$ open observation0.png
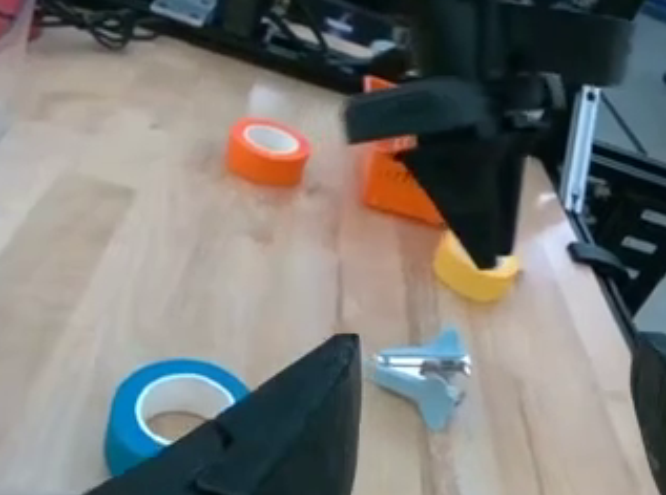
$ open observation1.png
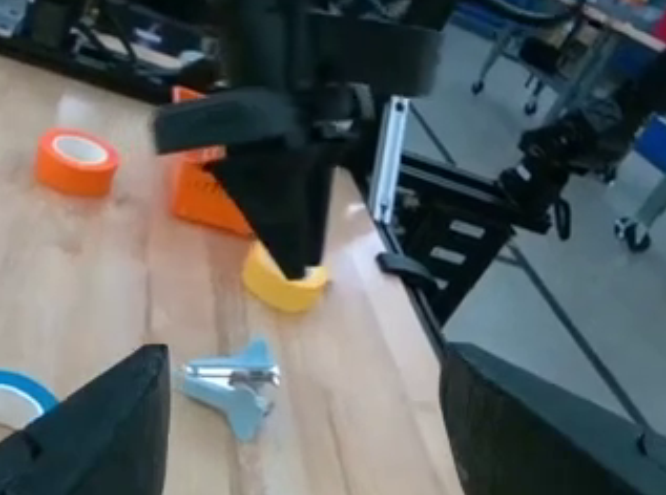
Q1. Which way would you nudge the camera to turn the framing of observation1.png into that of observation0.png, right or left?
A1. left

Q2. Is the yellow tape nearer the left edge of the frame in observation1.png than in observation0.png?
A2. yes

